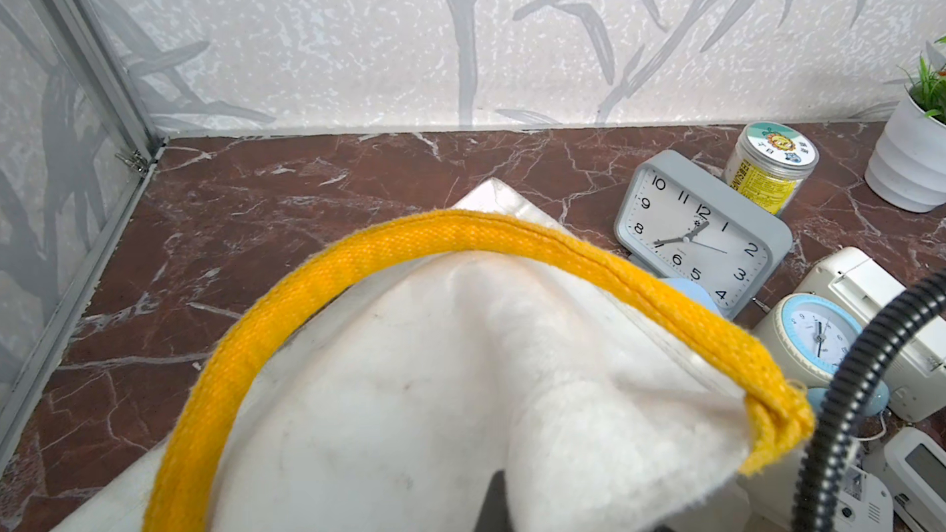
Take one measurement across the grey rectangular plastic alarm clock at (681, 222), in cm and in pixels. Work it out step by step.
Physical size ~ 14.9 cm
Edge pixels: (628, 188), (767, 278)
Size in pixels = sqrt((767 - 628)**2 + (278 - 188)**2) = 166 px
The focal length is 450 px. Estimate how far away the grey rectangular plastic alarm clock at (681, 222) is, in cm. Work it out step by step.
Distance from the camera = focal length * physical size / size in pixels = 450 * 14.9 / 166 = 40.4 cm
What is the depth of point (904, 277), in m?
0.520
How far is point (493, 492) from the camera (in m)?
0.081
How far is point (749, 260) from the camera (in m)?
0.403
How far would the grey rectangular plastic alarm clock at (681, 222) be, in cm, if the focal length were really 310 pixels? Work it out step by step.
Distance from the camera = focal length * physical size / size in pixels = 310 * 14.9 / 166 = 27.8 cm
